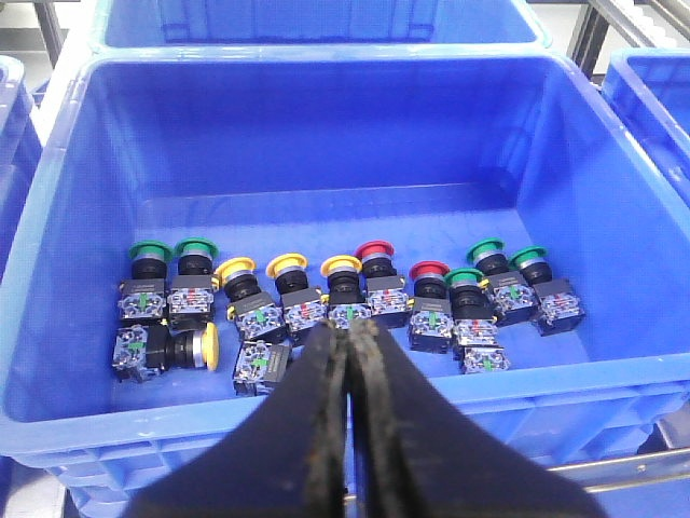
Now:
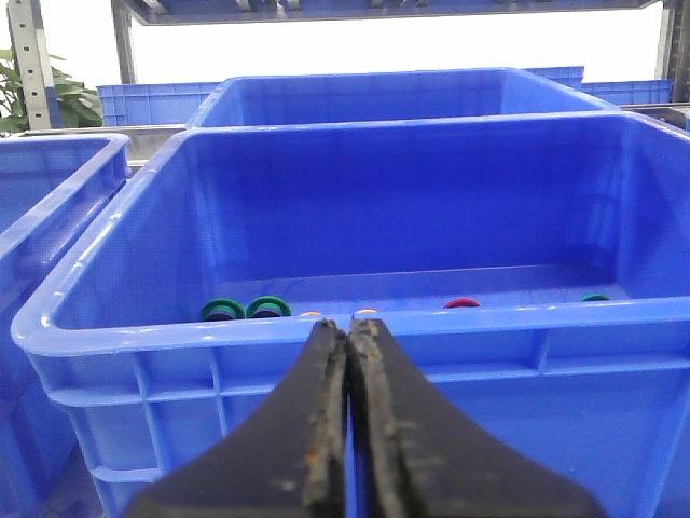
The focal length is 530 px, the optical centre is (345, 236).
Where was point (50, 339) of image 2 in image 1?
[9, 434]
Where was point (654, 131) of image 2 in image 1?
[574, 89]
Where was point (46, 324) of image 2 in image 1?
[1, 416]
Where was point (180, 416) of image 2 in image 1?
[130, 457]
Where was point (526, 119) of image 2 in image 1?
[457, 58]
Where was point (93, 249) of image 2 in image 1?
[22, 296]
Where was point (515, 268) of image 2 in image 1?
[430, 186]
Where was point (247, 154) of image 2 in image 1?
[162, 84]
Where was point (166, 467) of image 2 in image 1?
[121, 480]
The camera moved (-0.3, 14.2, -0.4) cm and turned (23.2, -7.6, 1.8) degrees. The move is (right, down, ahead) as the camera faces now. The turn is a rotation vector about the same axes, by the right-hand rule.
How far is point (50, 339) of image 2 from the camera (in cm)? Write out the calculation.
In image 1: (9, 434)
Lens distortion: small
Without the rotation = (9, 434) rotated by (-23.2, 7.6, -1.8) degrees = (35, 721)
Parallax in y = 721 - 339 = 382 px
Pixels from centre = 721 - 236 = 485 px
Depth = (focal length * move down - pixels from centre * move ahead) / parallax = (530 * 14.2 - 485 * (-0.4)) / 382 = (7526 - (-194)) / 382 = 7720 / 382 = 20.2 cm
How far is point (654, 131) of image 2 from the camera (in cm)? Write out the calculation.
In image 1: (574, 89)
Lens distortion: small
Without the rotation = (574, 89) rotated by (-23.2, 7.6, -1.8) degrees = (653, 297)
Parallax in y = 297 - 131 = 166 px
Pixels from centre = 297 - 236 = 61 px
Depth = (focal length * move down - pixels from centre * move ahead) / parallax = (530 * 14.2 - 61 * (-0.4)) / 166 = (7526 - (-24.4)) / 166 = 7550.4 / 166 = 45.5 cm
